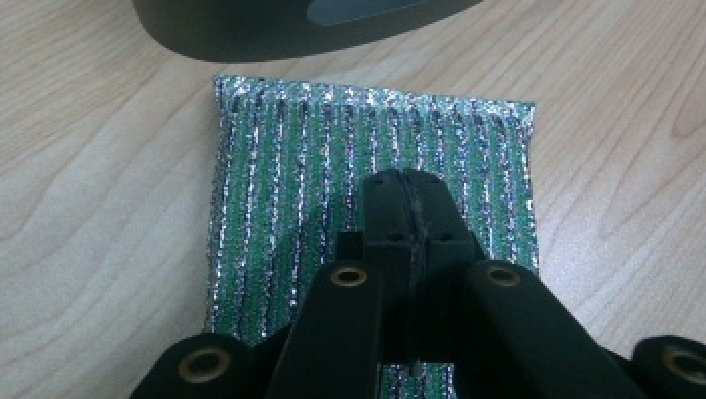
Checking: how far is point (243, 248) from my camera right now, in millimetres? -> 116mm
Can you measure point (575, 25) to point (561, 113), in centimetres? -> 3.9cm
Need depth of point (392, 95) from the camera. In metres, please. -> 0.134m
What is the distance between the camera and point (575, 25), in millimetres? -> 157mm
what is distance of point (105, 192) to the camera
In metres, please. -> 0.121m
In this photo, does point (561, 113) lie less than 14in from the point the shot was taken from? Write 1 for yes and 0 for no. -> 1
